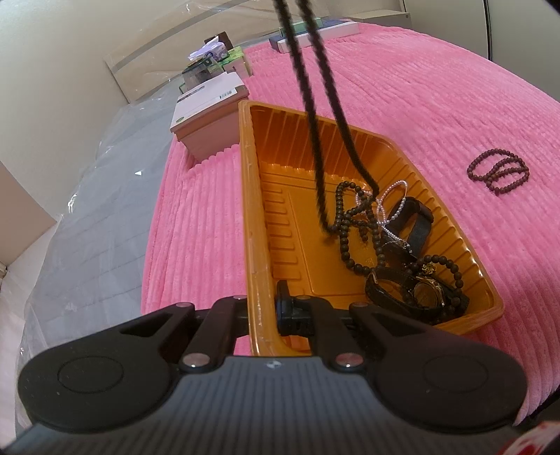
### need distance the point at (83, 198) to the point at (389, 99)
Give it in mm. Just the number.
935

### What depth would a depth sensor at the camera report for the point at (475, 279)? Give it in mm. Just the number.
159

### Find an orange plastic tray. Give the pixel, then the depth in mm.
(255, 209), 149 millimetres

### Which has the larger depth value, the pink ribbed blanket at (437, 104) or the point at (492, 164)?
pink ribbed blanket at (437, 104)

